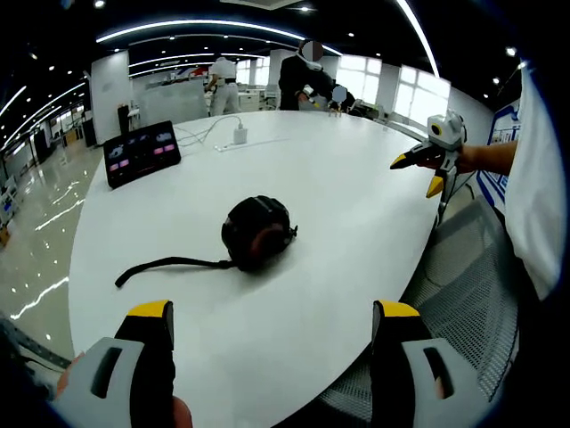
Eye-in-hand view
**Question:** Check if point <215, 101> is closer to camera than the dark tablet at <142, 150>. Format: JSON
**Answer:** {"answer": false}

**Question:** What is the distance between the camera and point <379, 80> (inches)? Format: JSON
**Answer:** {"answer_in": 140.9}

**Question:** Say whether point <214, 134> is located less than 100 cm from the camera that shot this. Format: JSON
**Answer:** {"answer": true}

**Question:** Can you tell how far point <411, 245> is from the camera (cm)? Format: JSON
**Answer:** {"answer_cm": 29.5}

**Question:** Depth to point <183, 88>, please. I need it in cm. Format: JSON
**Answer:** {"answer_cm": 84.5}

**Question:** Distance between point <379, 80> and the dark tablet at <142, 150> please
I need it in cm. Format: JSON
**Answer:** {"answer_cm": 567.3}

